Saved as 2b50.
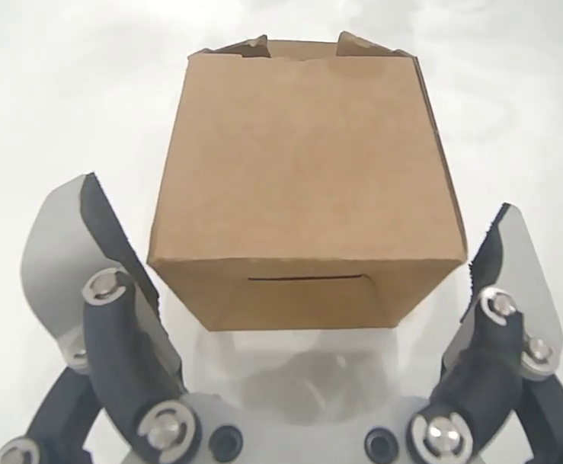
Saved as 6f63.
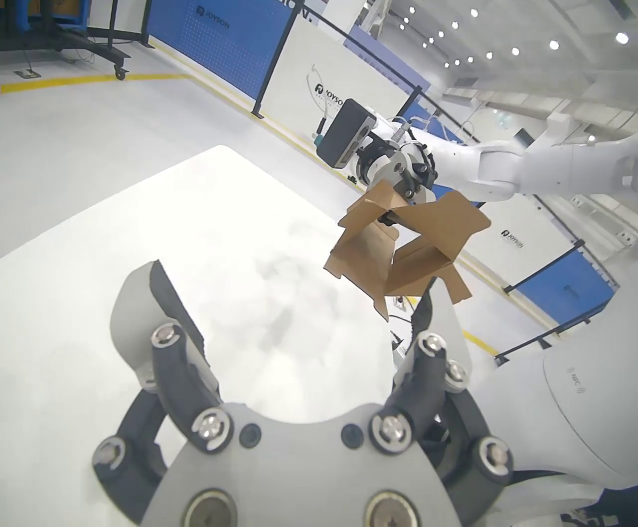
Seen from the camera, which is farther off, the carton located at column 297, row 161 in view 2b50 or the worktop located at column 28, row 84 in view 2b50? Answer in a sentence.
That would be the worktop.

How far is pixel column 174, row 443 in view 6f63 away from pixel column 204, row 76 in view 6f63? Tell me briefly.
About 144.8 in.

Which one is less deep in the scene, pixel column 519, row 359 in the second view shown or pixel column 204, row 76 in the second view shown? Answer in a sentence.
Pixel column 519, row 359 in the second view shown is in front.

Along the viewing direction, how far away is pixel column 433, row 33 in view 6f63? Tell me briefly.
Estimated at 178.4 in.

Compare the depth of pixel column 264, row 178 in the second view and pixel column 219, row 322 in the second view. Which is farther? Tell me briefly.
Pixel column 264, row 178 in the second view, I'd say.

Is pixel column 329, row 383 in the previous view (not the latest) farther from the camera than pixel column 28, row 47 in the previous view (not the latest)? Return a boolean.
False

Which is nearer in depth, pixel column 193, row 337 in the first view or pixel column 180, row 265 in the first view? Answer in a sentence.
Pretty sure it's pixel column 180, row 265 in the first view.

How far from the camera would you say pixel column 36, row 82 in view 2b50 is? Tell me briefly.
9.4 in.

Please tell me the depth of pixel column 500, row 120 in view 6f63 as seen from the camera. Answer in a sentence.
I'd estimate 183.4 in.

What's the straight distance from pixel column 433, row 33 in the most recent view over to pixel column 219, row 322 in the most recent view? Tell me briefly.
Around 277.1 in, point to point.

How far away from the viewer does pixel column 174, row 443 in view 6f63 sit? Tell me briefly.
About 9.0 in from the camera.

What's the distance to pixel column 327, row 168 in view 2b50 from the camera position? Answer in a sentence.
That's 3.8 in.

